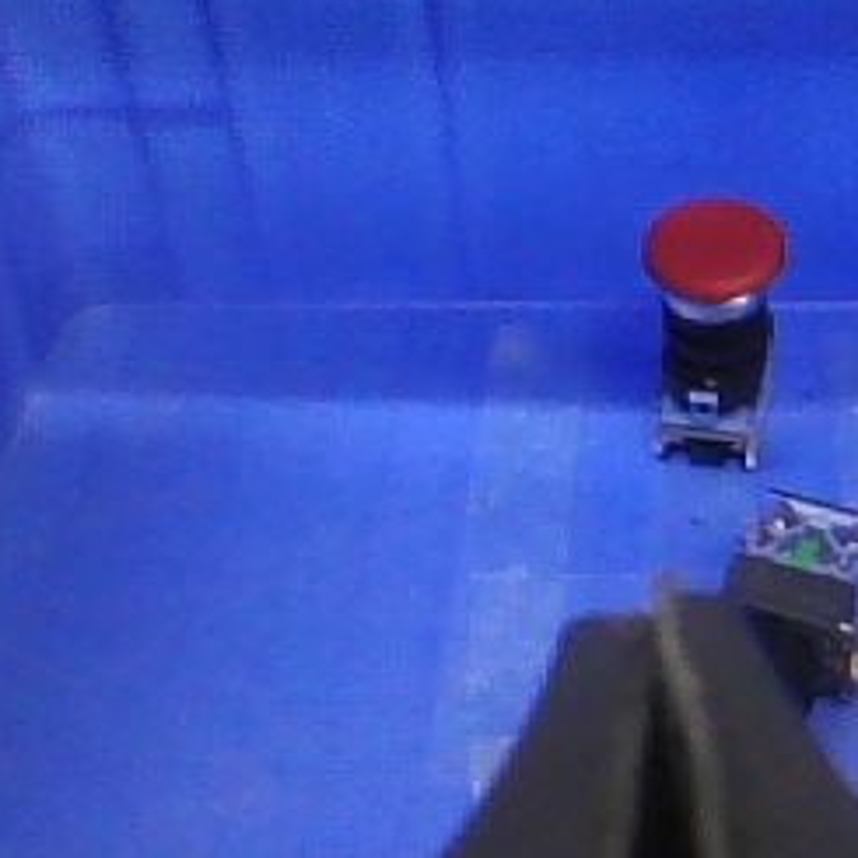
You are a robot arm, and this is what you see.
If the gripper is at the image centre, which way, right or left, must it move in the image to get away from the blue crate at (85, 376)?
right
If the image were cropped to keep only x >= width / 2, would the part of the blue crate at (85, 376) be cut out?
yes
